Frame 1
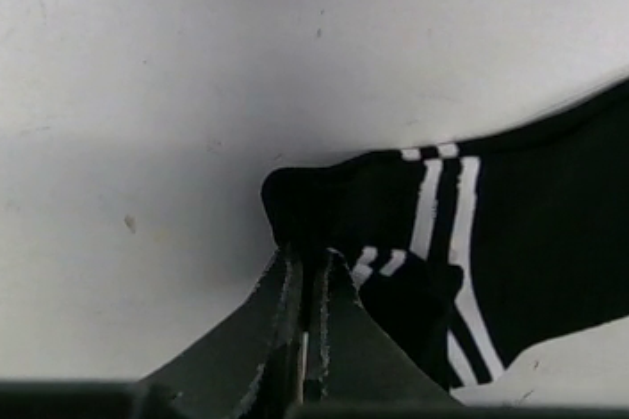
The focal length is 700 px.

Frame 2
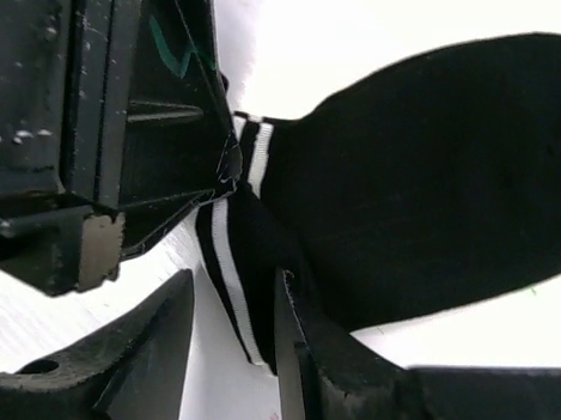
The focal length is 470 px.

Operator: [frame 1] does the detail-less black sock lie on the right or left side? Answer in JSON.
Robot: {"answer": "right"}
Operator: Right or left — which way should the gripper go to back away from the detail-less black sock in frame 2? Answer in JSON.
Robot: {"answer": "left"}
